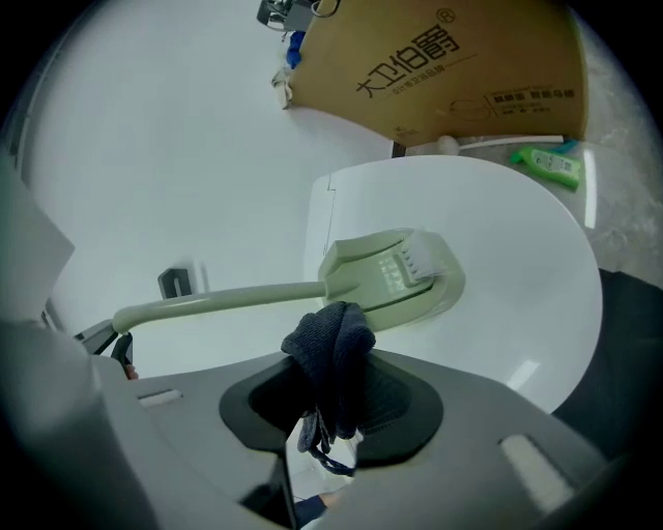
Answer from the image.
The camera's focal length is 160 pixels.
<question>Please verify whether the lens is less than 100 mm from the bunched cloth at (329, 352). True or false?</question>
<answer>true</answer>
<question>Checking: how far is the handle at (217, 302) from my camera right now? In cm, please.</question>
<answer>Its depth is about 9.6 cm.</answer>
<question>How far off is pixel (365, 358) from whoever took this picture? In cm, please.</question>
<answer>About 8.4 cm from the camera.</answer>
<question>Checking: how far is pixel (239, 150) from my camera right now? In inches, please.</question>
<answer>17.8 in, roughly.</answer>
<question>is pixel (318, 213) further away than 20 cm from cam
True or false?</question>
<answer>true</answer>
